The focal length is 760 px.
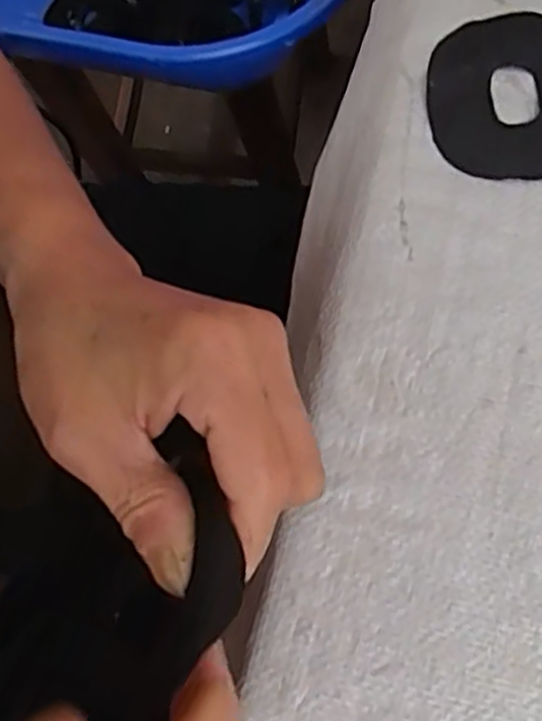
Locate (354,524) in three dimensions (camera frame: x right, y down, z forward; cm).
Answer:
(3.3, 6.3, 29.1)

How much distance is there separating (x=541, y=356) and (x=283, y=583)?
13.6 centimetres

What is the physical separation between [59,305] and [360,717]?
17.9cm

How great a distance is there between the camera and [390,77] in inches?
13.57

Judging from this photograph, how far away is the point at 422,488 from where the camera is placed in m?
0.292

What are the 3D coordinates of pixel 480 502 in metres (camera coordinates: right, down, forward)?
(0.082, 0.054, 0.289)

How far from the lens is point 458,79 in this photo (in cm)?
32.8

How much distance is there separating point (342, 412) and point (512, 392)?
6.9 centimetres

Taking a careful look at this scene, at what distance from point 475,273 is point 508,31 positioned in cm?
12.0

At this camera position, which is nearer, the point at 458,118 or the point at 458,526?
the point at 458,526

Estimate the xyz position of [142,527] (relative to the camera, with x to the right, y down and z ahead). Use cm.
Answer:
(-3.4, 4.5, 21.2)

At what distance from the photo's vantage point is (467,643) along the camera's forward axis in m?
0.279

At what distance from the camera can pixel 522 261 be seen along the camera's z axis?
31.1 cm

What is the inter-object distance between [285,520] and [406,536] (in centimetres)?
4.7

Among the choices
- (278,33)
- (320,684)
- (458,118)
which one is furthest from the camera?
(278,33)

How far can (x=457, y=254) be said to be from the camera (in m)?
0.312

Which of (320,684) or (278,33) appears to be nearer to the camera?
(320,684)

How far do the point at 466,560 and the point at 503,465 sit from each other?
3.9cm

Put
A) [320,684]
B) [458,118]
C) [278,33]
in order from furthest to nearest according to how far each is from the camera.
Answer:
[278,33] → [458,118] → [320,684]

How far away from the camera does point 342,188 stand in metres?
0.351

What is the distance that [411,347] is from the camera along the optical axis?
12.05 inches

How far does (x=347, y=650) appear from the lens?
0.923ft
